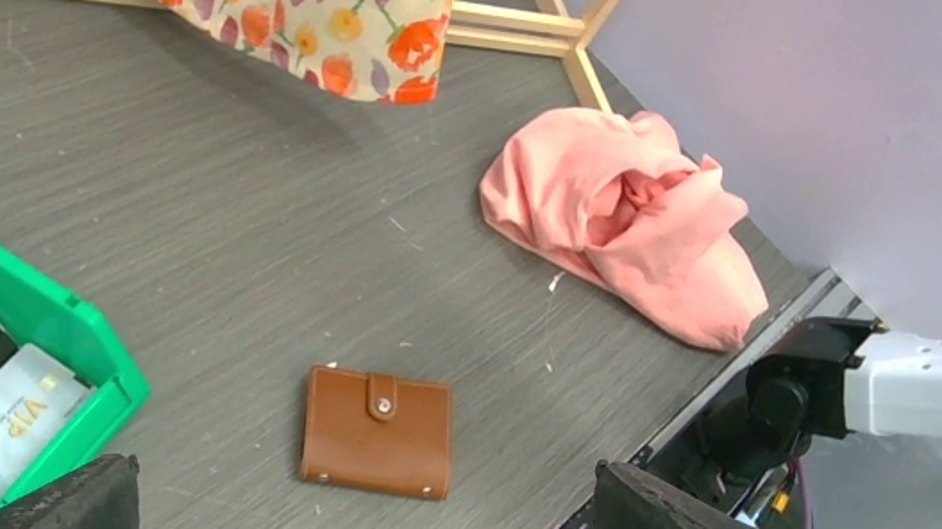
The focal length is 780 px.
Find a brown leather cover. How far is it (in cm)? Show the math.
Position in the image: (379, 415)
Opposite edges: (307, 424), (449, 442)
Size in pixels = sqrt((449 - 307)^2 + (442 - 424)^2) = 143 px
Real size ≈ 10.0 cm
Depth = focal length * real size / size in pixels = 780 * 10.0 / 143 = 54.5 cm
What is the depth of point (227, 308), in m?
0.550
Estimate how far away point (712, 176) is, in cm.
67.1
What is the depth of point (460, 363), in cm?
59.8
